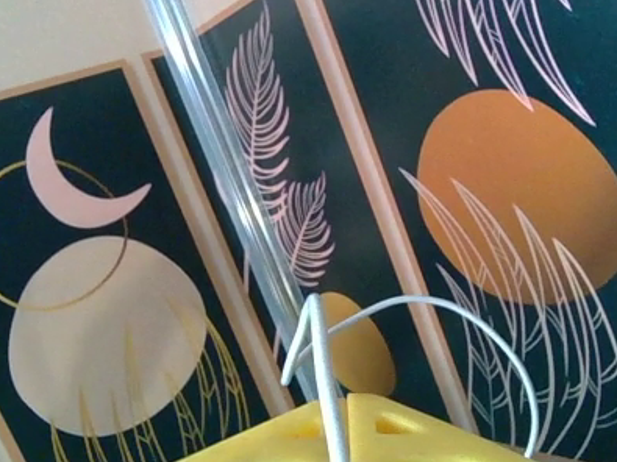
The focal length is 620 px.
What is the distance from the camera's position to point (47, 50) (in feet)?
2.565

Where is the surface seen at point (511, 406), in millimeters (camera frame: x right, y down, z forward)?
(238, 205, 720)

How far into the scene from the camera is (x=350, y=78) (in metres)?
0.690

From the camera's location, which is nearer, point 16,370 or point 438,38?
point 438,38

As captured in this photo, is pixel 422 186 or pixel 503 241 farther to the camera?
pixel 422 186

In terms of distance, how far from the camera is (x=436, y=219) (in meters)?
0.683

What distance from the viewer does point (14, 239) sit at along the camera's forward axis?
0.751 meters

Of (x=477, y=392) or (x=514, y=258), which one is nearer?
(x=514, y=258)

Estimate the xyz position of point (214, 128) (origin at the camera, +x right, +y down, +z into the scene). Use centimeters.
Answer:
(-13.4, -14.8, 89.0)

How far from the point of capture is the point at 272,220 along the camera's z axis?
0.923m

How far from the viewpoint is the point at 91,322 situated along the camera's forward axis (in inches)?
31.52

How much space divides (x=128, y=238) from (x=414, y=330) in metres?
0.397

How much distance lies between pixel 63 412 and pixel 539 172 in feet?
2.039

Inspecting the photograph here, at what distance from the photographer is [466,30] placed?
1.829ft

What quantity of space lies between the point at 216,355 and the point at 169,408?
96 mm

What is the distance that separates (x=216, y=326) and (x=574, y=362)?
1.610ft

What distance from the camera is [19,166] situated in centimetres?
75.7
